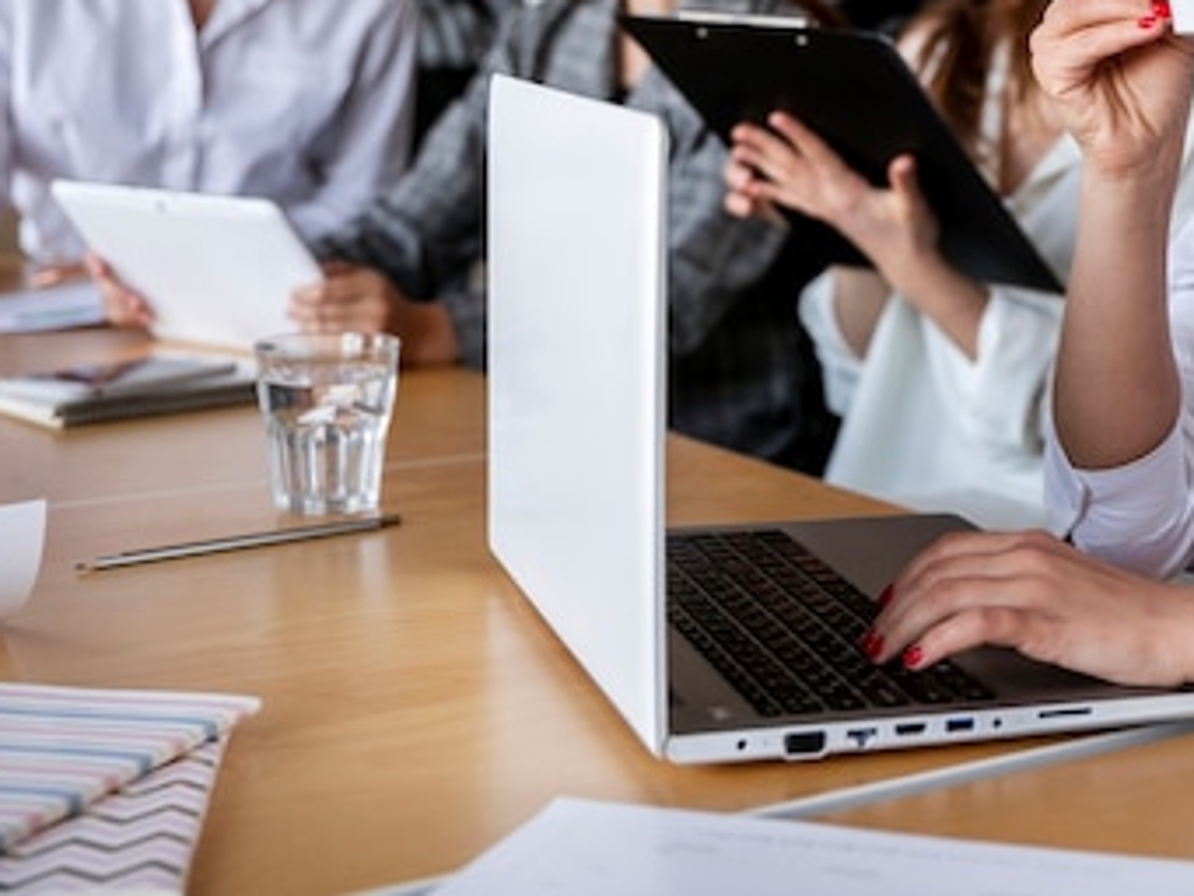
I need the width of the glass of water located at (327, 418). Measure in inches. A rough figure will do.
3 in
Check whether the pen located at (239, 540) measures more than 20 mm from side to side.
No
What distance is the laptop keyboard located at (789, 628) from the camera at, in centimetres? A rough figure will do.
159 cm
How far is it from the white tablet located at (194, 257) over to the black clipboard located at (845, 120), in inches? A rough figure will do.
17 in
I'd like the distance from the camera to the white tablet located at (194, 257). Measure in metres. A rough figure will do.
2.26 m
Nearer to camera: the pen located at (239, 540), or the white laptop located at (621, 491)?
The white laptop
